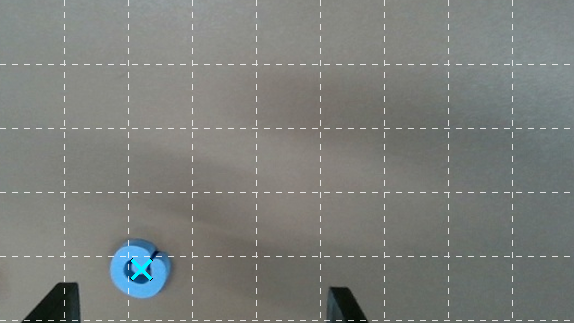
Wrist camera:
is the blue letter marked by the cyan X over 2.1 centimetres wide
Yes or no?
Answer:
Yes.
